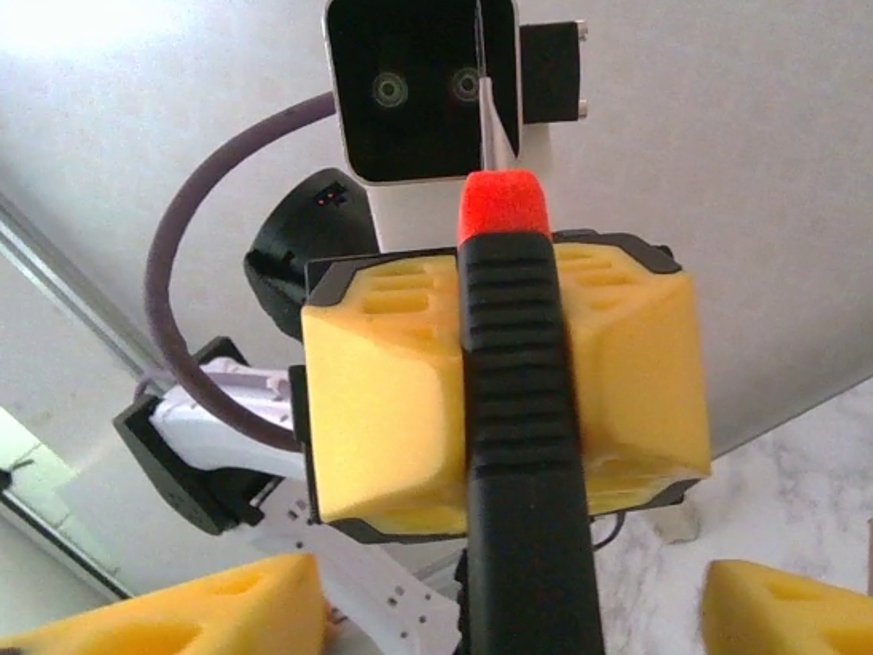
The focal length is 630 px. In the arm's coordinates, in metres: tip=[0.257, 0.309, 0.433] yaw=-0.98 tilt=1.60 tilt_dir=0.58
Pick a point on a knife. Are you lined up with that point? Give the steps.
Knife: at (513, 485)
Where the gripper would land if it went straight down: (513, 588)
Offset right in the picture ≈ 0.015 m
Offset up in the picture ≈ -0.014 m (as if seen from straight overhead; perspective puts the point's pixel above the landing spot)
Picture right, in the arm's axes = (cos(yaw), sin(yaw)) = (cos(-0.98), sin(-0.98)) = (0.557, -0.830)
Picture up, in the arm's axes = (-sin(yaw), cos(yaw)) = (0.830, 0.557)
Move = offset right × picture right + offset up × picture up = 0.015 × (0.557, -0.830) + (-0.014) × (0.830, 0.557) = (-0.003, -0.020) m
New position = tip + move = (0.257, 0.309) + (-0.003, -0.020) = (0.254, 0.289) m
Distance to move = √((-0.003)² + (-0.020)²) = 0.02022 m
Lined up (within 0.02 m)? 0.02022 ≥ 0.02, so no
